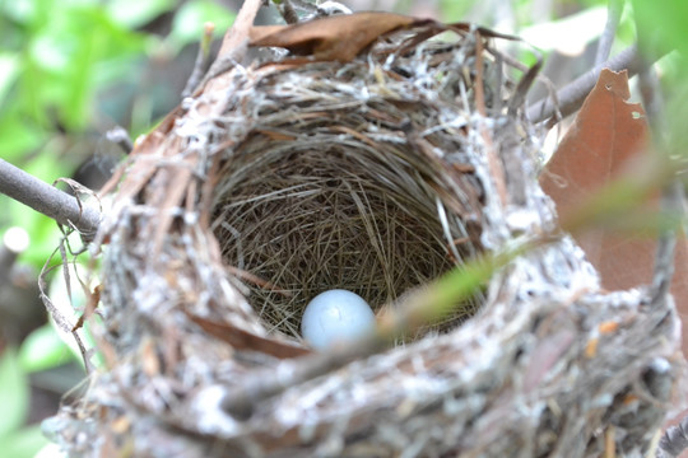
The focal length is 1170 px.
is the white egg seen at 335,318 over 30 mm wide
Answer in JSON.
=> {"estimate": false}
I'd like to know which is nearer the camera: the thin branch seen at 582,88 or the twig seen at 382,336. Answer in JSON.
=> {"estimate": "twig"}
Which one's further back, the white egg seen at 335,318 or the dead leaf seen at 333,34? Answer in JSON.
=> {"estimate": "white egg"}
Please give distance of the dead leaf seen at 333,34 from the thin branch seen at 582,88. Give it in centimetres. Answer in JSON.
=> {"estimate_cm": 8}
